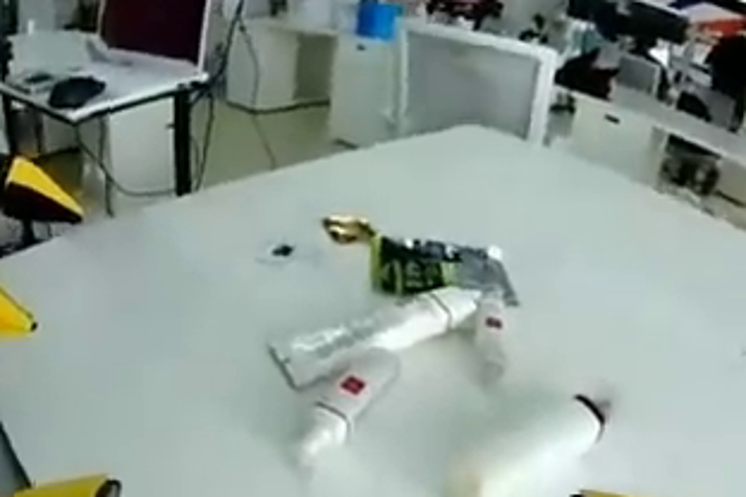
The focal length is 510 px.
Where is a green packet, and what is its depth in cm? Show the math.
Pixel: (410, 266)
Edge pixels: (371, 263), (507, 277)
Size in the image = sqrt((507 - 371)**2 + (277 - 263)**2) = 137 px
Physical size ~ 15.8 cm
Depth = focal length * physical size / size in the image = 510 * 15.8 / 137 = 58.8 cm
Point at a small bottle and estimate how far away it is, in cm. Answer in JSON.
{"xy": [367, 378], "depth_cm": 36.0}
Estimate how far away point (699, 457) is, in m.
0.325
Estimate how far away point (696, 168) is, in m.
3.255
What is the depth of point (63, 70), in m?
0.785
